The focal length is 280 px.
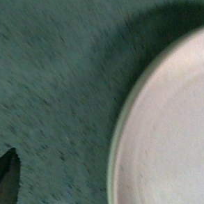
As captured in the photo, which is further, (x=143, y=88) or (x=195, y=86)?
(x=195, y=86)

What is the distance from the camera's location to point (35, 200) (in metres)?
0.197

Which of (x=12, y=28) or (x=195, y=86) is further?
(x=195, y=86)

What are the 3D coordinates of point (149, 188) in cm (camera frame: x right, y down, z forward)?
(3.6, 6.6, 21.4)

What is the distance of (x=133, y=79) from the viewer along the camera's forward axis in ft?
0.730

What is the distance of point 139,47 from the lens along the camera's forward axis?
8.79 inches

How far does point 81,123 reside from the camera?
0.685 ft

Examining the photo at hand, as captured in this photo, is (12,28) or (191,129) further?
(191,129)

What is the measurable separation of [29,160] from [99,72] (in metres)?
0.083

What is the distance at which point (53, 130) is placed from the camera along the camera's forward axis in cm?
20.2

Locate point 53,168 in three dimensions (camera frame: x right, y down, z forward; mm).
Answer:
(-36, 49, 202)

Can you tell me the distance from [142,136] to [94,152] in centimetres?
3.8

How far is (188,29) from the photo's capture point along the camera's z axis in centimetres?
23.7

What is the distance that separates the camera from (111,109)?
216 mm

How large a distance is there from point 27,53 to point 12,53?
10 millimetres

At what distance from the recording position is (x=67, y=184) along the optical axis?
0.672 ft

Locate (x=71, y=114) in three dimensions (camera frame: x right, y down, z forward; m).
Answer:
(-0.023, 0.009, 0.206)

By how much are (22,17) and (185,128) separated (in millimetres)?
151

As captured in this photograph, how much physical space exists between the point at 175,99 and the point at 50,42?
0.340ft

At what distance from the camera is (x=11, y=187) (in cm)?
8.8

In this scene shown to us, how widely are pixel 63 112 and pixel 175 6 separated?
5.07 inches
